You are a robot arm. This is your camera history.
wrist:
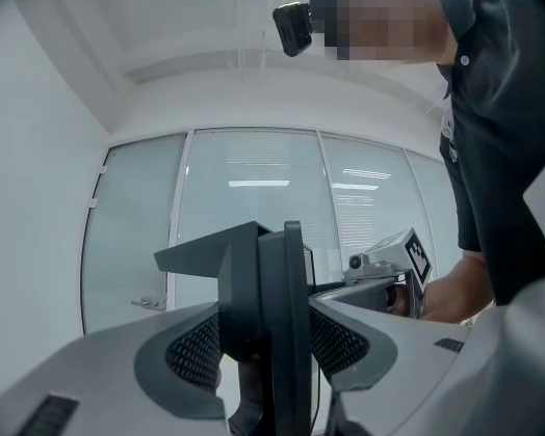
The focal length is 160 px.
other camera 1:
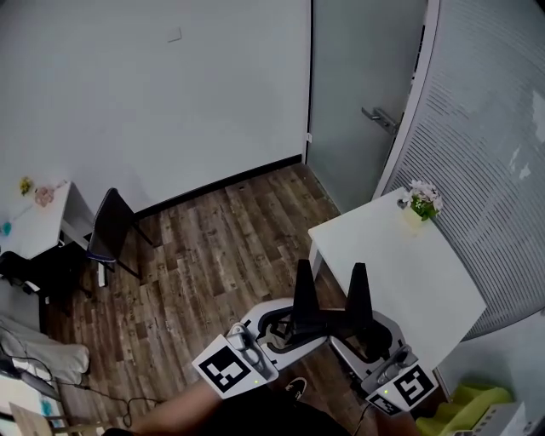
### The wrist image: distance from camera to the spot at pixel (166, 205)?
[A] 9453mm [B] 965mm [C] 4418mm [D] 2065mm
B

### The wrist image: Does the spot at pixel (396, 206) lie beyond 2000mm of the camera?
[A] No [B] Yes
A

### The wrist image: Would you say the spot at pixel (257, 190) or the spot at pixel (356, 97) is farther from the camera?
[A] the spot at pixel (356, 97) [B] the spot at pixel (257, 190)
A

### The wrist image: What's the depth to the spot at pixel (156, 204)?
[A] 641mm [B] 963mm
B

